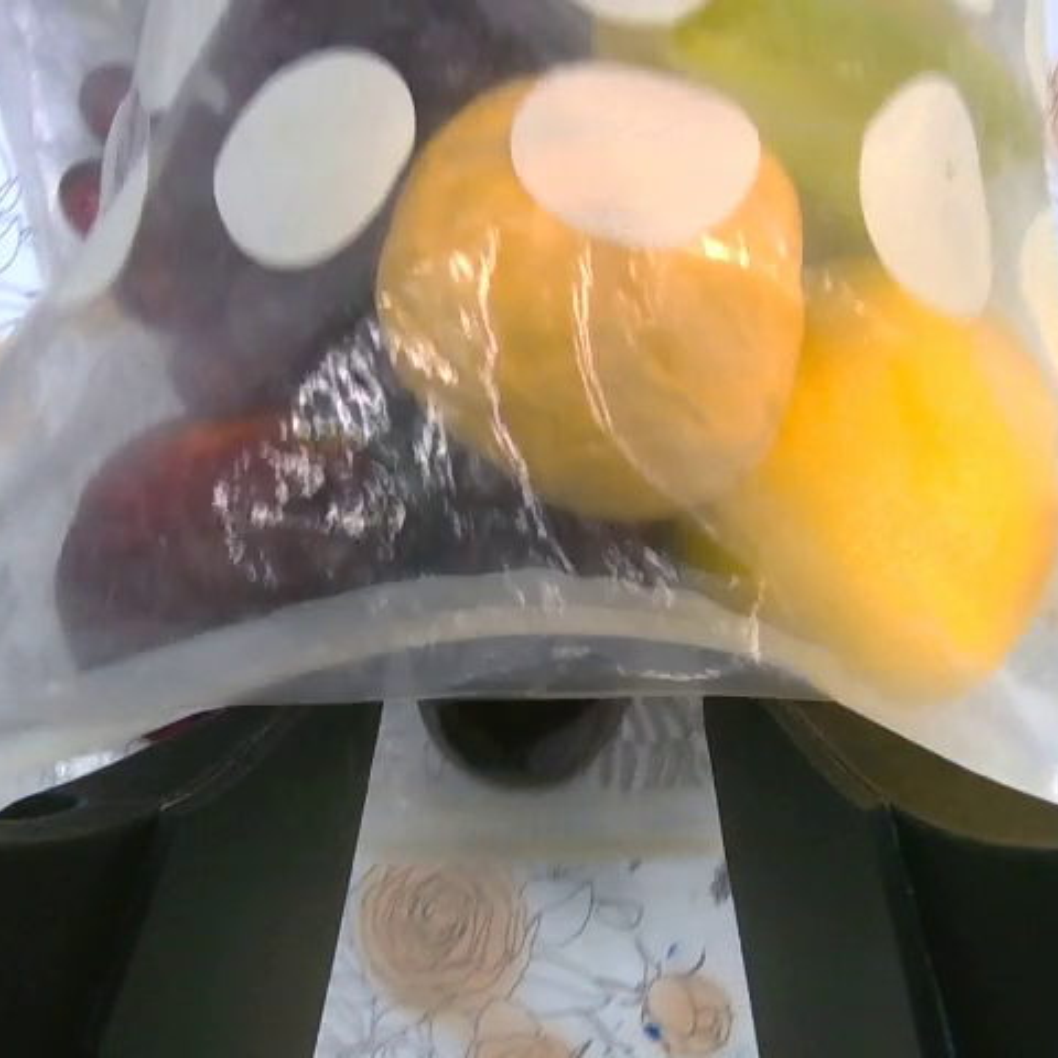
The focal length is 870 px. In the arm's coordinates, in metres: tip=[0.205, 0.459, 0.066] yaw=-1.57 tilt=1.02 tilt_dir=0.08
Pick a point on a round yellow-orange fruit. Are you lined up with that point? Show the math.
Round yellow-orange fruit: pixel (618, 373)
Where the gripper would land, going straight down: (539, 649)
Error right in the picture ~ 0.017 m
Error up in the picture ~ 0.029 m
Picture right, in the arm's axes = (cos(yaw), sin(yaw)) = (cos(-1.57), sin(-1.57)) = (0.001, -1.000)
Picture up, in the arm's axes = (-sin(yaw), cos(yaw)) = (1.000, 0.001)
Move = error right * picture right + error up * picture up = 0.017 * (0.001, -1.000) + 0.029 * (1.000, 0.001) = (0.029, -0.017) m
New position = tip + move = (0.205, 0.459) + (0.029, -0.017) = (0.234, 0.442) m
Distance to move = sqrt(0.029**2 + (-0.017)**2) = 0.034 m
Lined up (within 0.02 m)? 0.034 >= 0.02, so no
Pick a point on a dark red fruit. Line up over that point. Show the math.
Dark red fruit: pixel (78, 188)
Where the gripper would land, going straight down: (539, 649)
Error right in the picture ~ -0.127 m
Error up in the picture ~ 0.118 m
Picture right, in the arm's axes = (cos(yaw), sin(yaw)) = (cos(-1.57), sin(-1.57)) = (0.001, -1.000)
Picture up, in the arm's axes = (-sin(yaw), cos(yaw)) = (1.000, 0.001)
Move = error right * picture right + error up * picture up = -0.127 * (0.001, -1.000) + 0.118 * (1.000, 0.001) = (0.118, 0.127) m
New position = tip + move = (0.205, 0.459) + (0.118, 0.127) = (0.323, 0.586) m
Distance to move = sqrt(0.118**2 + 0.127**2) = 0.173 m
Lined up to begin with (within 0.02 m)? 0.173 >= 0.02, so no
